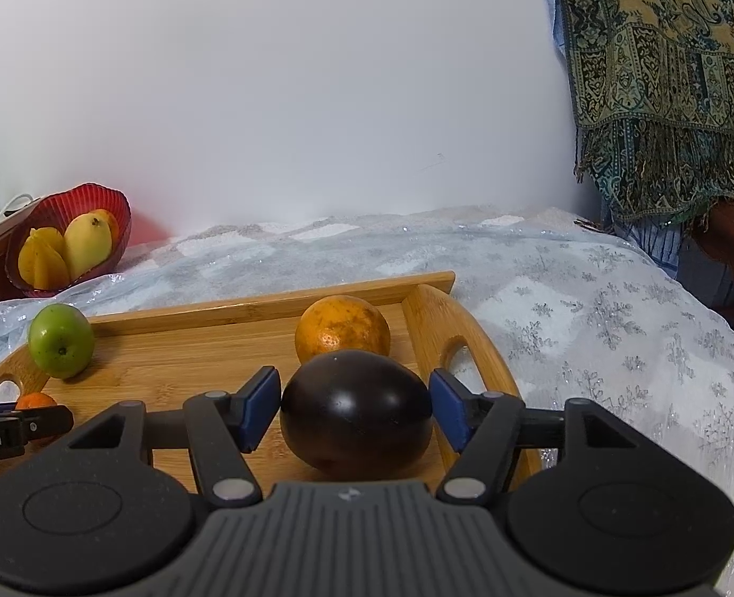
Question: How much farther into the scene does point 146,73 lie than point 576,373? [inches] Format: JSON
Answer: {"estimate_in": 9.7}

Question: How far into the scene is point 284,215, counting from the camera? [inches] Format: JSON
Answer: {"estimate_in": 24.1}

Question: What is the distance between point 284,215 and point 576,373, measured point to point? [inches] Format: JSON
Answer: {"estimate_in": 19.8}

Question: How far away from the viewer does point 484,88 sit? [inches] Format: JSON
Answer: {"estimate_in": 20.5}

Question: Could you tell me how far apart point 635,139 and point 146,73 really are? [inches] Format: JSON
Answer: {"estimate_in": 28.1}

